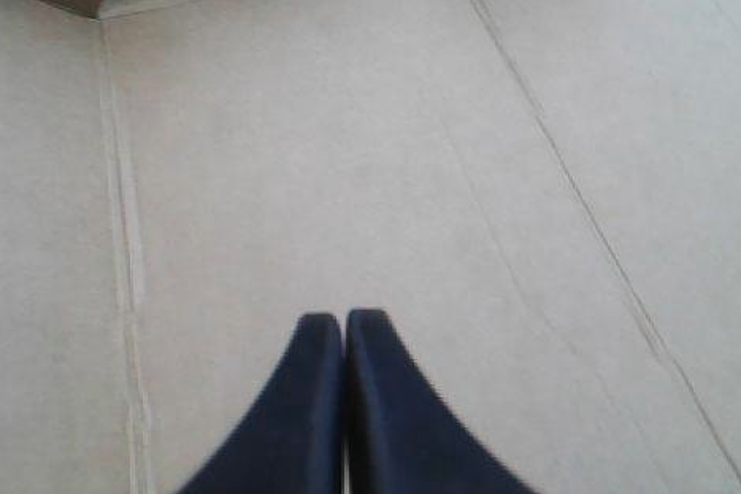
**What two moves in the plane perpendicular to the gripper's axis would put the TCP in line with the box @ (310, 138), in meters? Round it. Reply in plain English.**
Aligning the claw with the box @ (310, 138) in the gripper's own frame takes 0.01 m to the left and 0.04 m down.

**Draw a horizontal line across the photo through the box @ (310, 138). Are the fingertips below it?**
Yes.

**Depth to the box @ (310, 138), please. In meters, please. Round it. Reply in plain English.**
About 0.34 m.

